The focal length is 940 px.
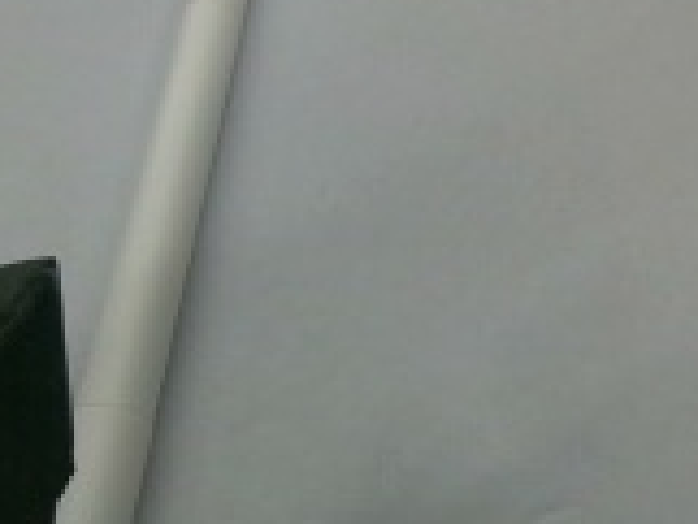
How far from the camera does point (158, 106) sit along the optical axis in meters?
0.186

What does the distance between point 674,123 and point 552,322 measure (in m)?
0.050

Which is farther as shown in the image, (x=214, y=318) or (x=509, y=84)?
(x=509, y=84)

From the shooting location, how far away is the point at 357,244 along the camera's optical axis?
173 mm

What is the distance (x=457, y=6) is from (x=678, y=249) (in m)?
0.074

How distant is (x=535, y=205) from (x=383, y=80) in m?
0.043

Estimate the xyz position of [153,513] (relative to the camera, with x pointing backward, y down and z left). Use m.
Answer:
(-0.149, 0.040, 0.031)

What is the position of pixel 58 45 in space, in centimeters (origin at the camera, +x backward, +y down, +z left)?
(-20.8, -4.9, 6.5)

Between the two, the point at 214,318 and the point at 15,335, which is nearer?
the point at 15,335

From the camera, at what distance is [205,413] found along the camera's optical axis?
15.7 cm

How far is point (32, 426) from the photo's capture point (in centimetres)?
8.6

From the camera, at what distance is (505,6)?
0.203m

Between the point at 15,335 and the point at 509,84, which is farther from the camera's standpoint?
the point at 509,84

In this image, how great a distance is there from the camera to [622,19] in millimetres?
197

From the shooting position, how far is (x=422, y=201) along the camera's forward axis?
17.7 centimetres

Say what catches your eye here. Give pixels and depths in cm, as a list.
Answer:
- white pen (149, 266): 16.5 cm

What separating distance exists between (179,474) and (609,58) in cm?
11.7

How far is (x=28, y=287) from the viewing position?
8.8 cm
